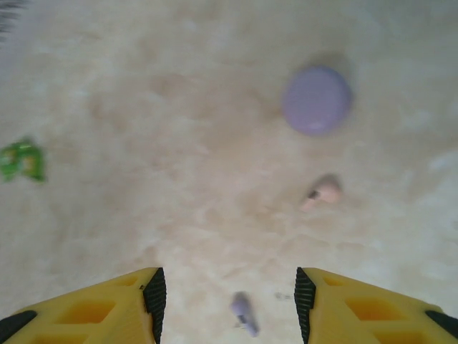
- In an unmirrored copy of the camera image, which side of the loose pink earbud seen at (x=322, y=192) would the lilac earbud seen at (x=243, y=313) appear on: left or right?
- left
- If the loose pink earbud seen at (x=322, y=192) and the lilac earbud seen at (x=243, y=313) were swept leftward together in the camera's view, which of the lilac earbud seen at (x=243, y=313) or the loose pink earbud seen at (x=322, y=192) would be at the back, liable to be bumped from behind?
- the loose pink earbud
